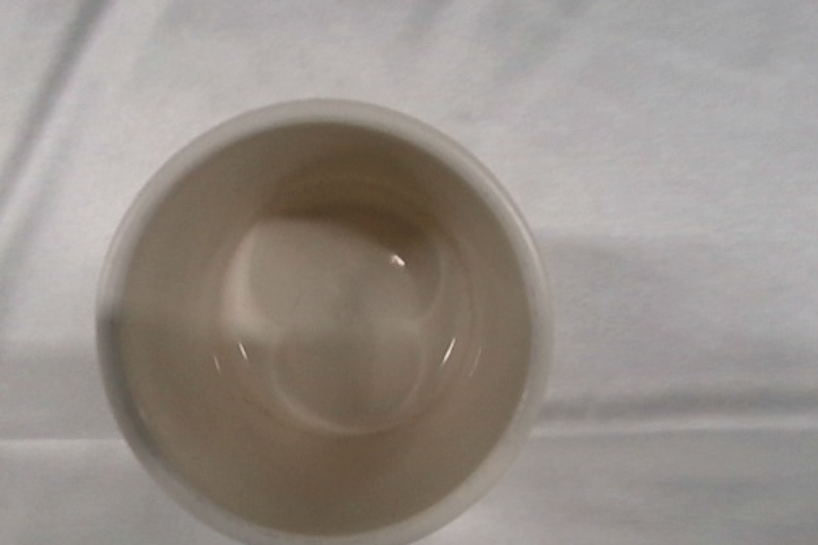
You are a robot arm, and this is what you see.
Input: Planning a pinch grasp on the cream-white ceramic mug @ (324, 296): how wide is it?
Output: 0.097 m
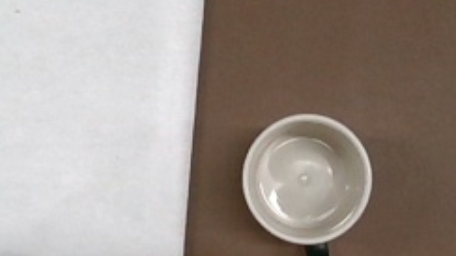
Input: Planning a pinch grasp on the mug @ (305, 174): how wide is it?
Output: 0.102 m
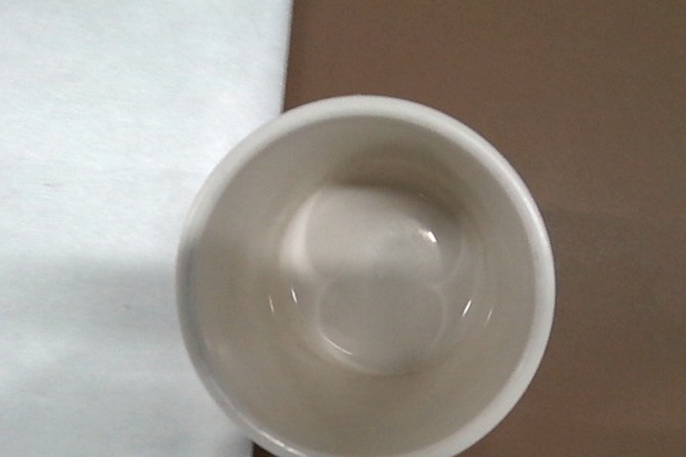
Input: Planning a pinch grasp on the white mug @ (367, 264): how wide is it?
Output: 0.094 m
